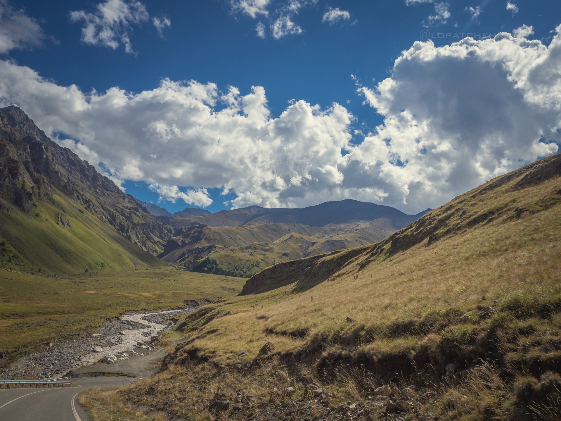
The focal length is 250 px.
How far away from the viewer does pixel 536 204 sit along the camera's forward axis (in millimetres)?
27859

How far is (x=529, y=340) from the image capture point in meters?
7.93

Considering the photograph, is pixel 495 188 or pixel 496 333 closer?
pixel 496 333

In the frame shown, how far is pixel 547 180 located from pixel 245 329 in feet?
151

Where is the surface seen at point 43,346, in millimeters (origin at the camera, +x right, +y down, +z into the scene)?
(-54651, 31243, 57625)

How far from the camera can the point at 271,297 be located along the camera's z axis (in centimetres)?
6719

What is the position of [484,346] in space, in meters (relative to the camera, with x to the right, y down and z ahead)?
(7.30, 4.87, 8.97)

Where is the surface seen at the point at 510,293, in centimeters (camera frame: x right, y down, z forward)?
(1023, 367, 1113)

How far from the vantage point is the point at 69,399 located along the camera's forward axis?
24.6 metres

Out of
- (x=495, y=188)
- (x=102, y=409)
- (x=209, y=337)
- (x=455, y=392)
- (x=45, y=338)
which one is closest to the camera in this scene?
(x=455, y=392)

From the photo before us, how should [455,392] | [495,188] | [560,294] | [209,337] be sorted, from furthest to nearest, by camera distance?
[495,188] > [209,337] > [560,294] > [455,392]

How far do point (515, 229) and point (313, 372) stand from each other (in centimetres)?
2399

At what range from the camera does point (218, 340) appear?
95.5 feet

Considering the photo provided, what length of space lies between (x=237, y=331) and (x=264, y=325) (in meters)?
5.39

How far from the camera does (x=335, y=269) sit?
66125mm

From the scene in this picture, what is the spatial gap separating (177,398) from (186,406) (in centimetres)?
272

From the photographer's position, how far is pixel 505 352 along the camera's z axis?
819cm

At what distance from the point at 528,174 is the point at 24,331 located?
118 m

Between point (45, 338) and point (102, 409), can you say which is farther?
point (45, 338)

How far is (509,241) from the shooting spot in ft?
72.3

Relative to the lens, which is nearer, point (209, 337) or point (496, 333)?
point (496, 333)

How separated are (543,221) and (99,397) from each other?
4477 centimetres

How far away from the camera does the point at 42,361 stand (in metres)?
49.3
